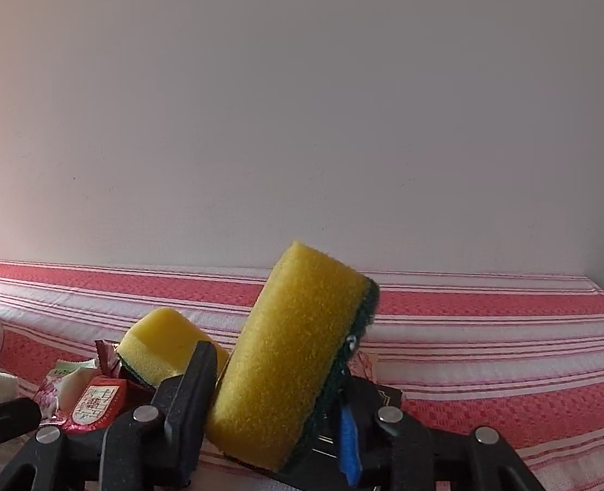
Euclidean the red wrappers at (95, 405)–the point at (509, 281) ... 46.0 centimetres
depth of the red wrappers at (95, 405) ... 15.2 centimetres
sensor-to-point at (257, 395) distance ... 8.4 centimetres
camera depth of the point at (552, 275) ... 38.9 centimetres
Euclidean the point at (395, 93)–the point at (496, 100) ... 12.6 centimetres
